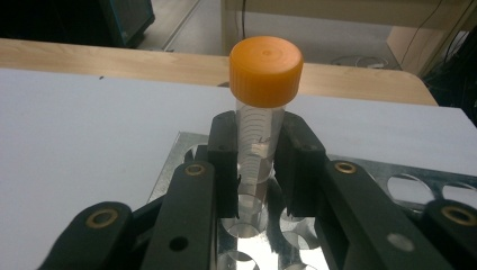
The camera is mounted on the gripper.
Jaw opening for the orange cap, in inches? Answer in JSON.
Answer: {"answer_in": 0.7}
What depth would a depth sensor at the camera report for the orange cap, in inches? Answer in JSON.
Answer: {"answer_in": 2.3}
